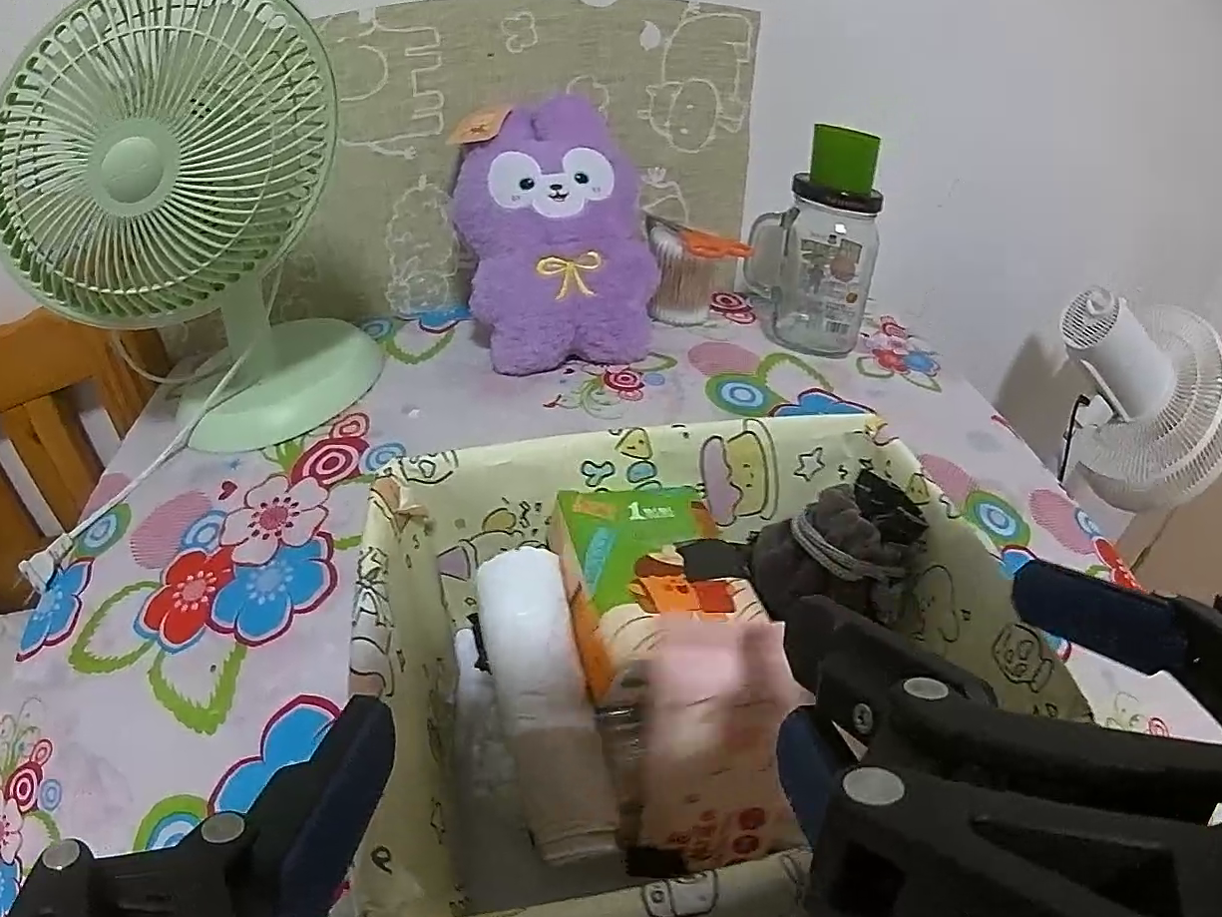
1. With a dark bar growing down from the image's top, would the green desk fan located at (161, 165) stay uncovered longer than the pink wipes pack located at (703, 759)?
no
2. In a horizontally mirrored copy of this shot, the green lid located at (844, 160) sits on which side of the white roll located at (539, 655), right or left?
left
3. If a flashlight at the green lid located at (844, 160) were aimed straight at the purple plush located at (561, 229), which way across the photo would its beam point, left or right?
left
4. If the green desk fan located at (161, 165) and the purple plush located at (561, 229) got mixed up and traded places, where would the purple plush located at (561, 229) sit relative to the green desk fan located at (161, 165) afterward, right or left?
left
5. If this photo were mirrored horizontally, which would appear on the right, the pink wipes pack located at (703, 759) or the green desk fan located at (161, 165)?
the green desk fan
